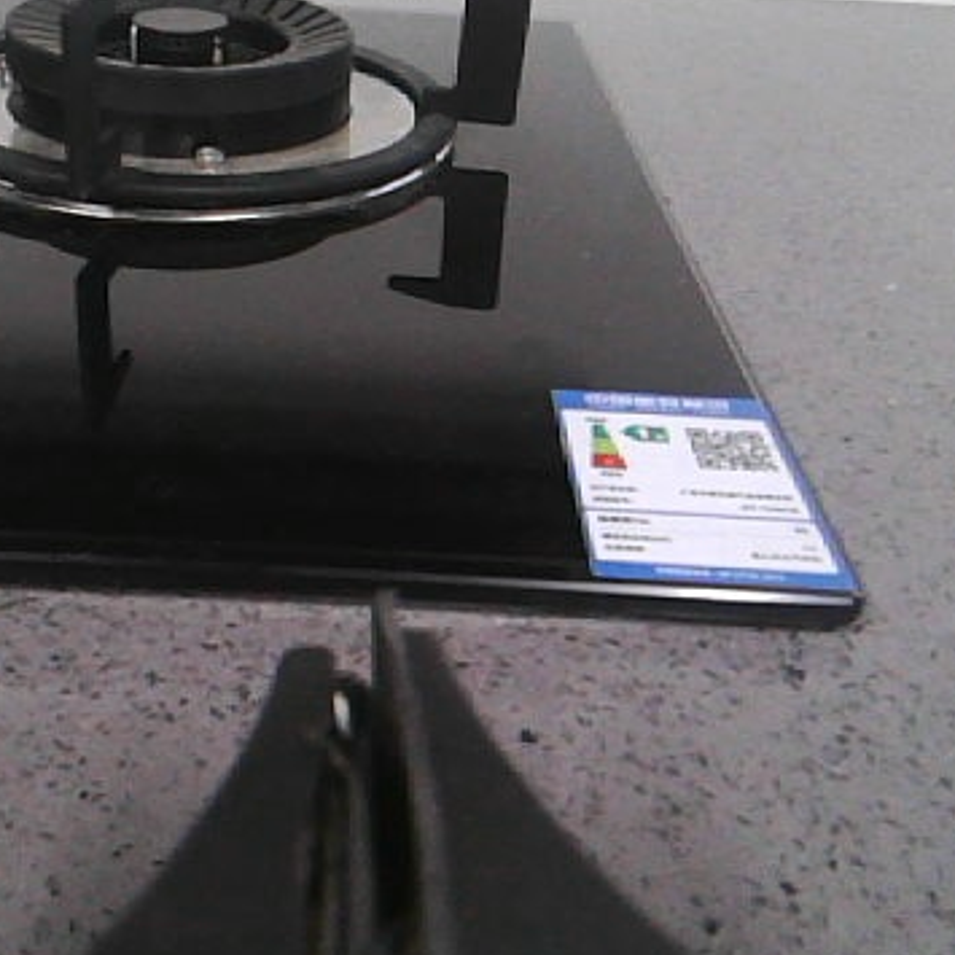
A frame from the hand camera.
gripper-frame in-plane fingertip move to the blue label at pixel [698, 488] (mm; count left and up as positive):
-65, -38
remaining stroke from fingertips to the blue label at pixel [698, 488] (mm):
134
